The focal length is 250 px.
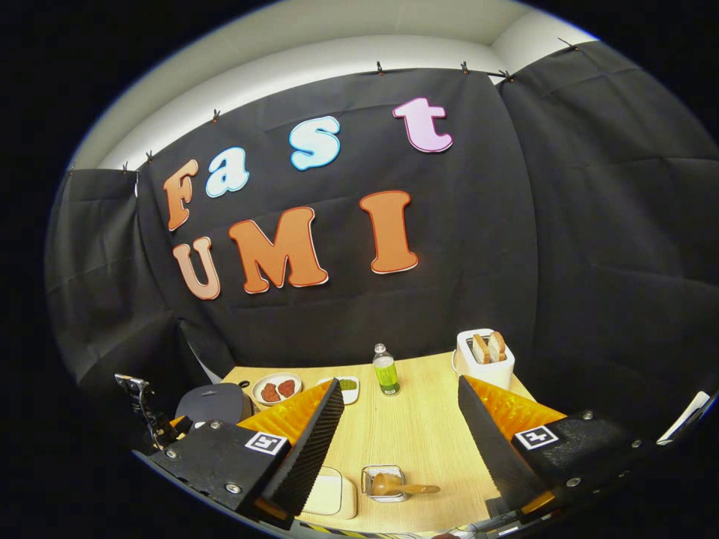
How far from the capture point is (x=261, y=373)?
952 millimetres

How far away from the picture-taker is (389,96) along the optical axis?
697 mm

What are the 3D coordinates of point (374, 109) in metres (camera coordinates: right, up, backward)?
(0.026, 0.678, -0.716)

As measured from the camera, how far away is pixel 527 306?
788mm

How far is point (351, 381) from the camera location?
77.9 cm

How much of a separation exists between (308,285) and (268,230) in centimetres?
27.6

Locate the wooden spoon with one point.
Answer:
[401, 488]

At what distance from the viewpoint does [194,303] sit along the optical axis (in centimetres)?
107.3

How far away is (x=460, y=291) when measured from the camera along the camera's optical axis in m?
0.82

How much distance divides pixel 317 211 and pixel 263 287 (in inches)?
15.66

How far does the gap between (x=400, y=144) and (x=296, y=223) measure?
486mm

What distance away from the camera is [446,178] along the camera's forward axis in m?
0.74

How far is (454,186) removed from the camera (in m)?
0.74

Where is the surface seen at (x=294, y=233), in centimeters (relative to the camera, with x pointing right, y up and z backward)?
(-23.6, 14.7, -84.2)

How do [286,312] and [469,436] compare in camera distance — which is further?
[286,312]

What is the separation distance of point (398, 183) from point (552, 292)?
72.5cm

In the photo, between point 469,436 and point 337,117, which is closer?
point 469,436
